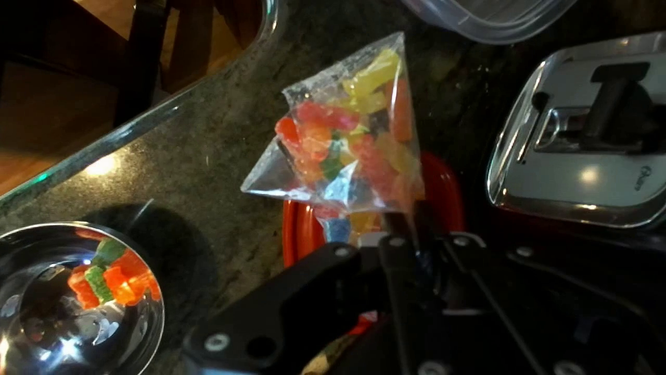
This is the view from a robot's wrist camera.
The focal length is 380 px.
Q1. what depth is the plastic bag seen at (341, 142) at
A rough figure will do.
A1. 17cm

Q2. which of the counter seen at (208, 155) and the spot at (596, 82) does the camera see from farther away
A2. The counter seen at (208, 155)

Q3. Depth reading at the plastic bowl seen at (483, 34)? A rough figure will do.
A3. 24cm

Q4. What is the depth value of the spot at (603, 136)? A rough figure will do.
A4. 21cm

